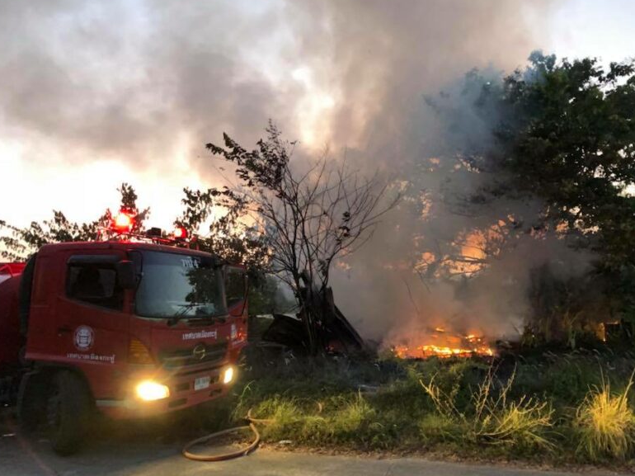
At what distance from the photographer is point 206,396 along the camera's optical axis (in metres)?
5.47

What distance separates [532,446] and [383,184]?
23.2 ft

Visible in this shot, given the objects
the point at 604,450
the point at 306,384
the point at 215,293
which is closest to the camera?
the point at 604,450

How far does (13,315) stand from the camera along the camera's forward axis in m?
6.09

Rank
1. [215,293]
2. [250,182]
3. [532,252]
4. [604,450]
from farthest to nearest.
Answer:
[532,252] → [250,182] → [215,293] → [604,450]

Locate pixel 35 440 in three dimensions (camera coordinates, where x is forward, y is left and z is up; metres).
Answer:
(5.64, 3.12, -2.24)

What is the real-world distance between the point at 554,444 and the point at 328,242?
19.0 ft

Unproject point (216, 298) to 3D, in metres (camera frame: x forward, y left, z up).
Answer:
(5.83, 1.15, -0.69)

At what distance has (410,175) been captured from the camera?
37.7ft

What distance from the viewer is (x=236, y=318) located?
614 cm

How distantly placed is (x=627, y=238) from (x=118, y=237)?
843 cm

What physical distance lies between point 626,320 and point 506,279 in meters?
2.46

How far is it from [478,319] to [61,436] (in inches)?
368

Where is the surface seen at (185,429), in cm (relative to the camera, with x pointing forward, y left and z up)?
(590, 153, -221)

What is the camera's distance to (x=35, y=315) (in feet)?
17.8

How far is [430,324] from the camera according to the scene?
12.2 metres

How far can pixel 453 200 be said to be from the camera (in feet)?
37.0

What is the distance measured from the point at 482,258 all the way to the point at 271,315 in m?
5.14

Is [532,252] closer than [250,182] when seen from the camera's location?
No

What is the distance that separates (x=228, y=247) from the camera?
1038 centimetres

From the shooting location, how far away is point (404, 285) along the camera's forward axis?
12.6 meters

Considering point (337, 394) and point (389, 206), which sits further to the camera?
point (389, 206)

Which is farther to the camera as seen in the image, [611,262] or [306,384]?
[611,262]
